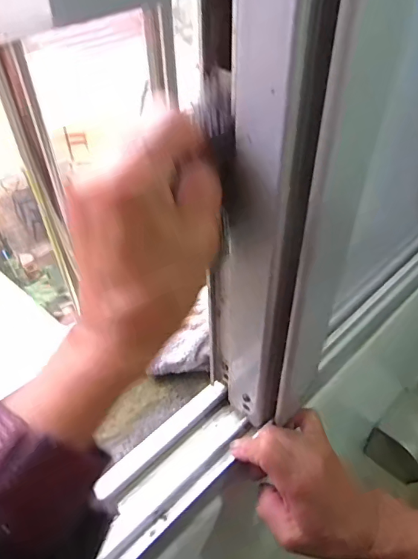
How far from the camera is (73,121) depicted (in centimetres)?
39.0

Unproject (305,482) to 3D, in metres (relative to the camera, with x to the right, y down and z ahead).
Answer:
(0.069, 0.146, 0.327)

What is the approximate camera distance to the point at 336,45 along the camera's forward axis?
0.574 ft

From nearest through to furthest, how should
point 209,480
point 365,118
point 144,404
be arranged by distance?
point 209,480, point 144,404, point 365,118

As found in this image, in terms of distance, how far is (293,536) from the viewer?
33.2 cm

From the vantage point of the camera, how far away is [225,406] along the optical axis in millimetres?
411

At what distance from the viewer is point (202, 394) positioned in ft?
1.36

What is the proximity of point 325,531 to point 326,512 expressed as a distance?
0.046 feet

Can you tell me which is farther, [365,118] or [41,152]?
[365,118]

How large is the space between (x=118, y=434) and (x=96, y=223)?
284 mm

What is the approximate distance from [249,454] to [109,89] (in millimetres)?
310

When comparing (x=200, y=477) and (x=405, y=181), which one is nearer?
(x=200, y=477)

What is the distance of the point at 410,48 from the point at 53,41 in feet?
1.18

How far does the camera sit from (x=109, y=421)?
426 millimetres

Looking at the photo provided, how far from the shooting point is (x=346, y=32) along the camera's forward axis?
171mm

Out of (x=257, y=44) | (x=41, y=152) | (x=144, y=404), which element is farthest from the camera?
(x=144, y=404)

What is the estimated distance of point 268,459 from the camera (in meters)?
0.33

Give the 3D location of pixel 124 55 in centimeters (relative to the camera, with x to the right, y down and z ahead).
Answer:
(-6.7, -17.9, 38.5)

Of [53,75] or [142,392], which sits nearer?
[53,75]

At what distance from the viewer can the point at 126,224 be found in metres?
0.19

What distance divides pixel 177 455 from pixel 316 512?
0.403 feet

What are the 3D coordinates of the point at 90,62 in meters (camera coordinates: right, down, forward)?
(-0.094, -0.172, 0.381)

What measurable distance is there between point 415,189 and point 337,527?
39.3 centimetres
